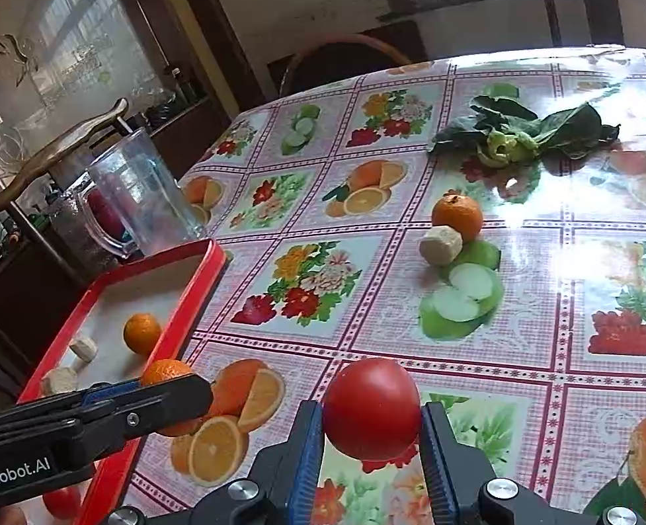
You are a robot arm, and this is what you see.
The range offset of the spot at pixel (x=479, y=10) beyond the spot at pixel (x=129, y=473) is 1.007 m.
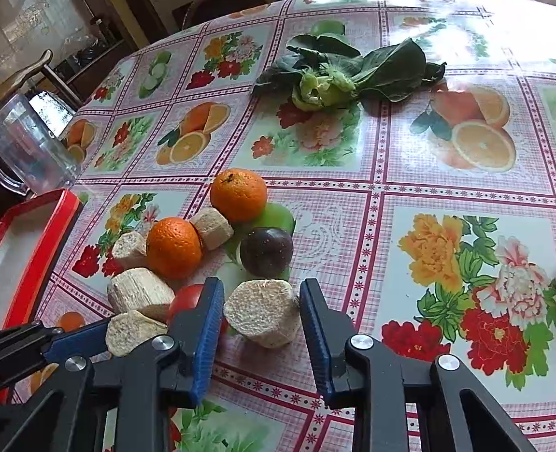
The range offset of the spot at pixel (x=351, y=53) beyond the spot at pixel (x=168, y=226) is 0.077 m.
